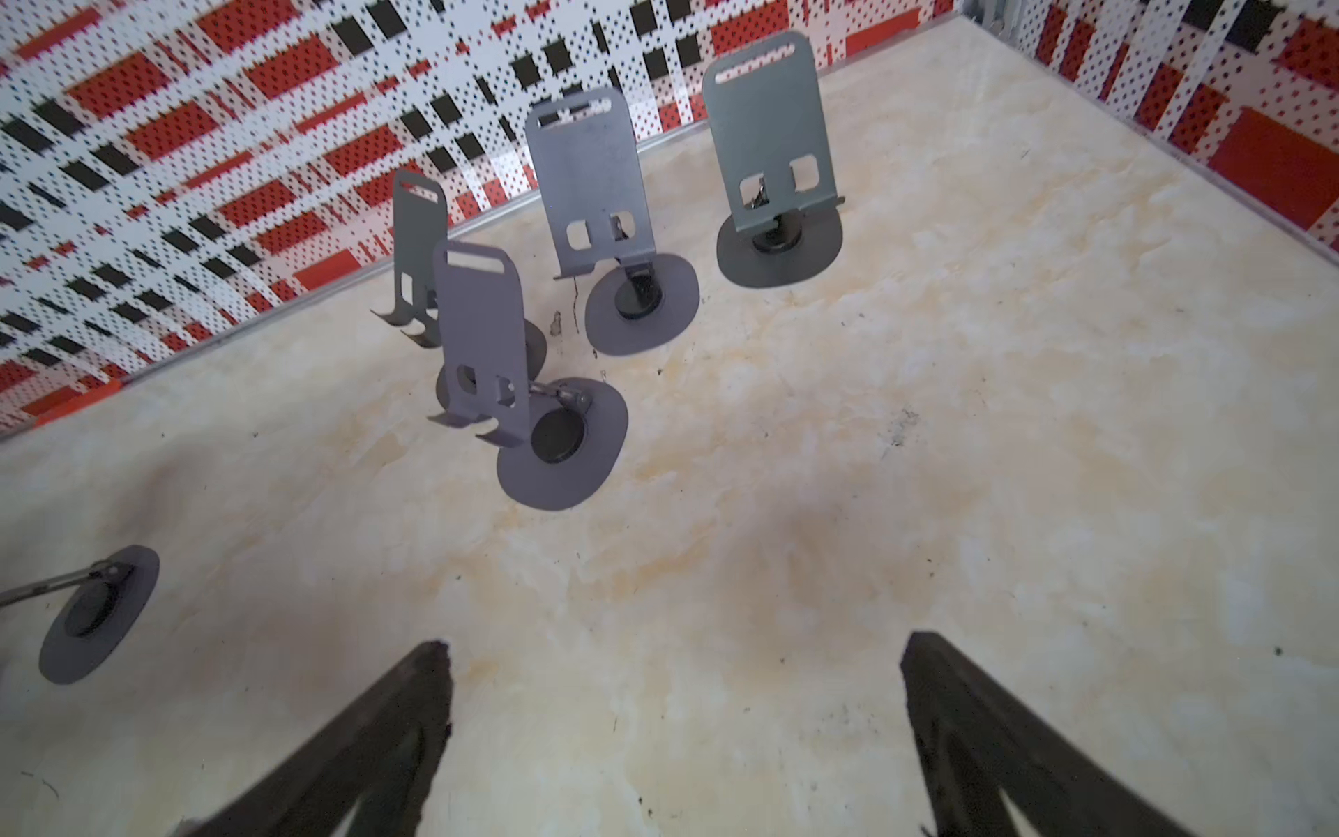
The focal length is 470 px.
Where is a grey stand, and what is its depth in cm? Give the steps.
Position in the image: (774, 94)
Opposite edges: (719, 164), (830, 154)
Size in pixels = √((830 - 719)² + (164 - 154)²) = 111 px
Real size ≈ 6.0 cm
Distance = focal length · real size / size in pixels = 470 · 6.0 / 111 = 25.4 cm
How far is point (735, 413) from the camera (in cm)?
26.2
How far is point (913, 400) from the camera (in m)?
0.236
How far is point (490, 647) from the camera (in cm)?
23.6
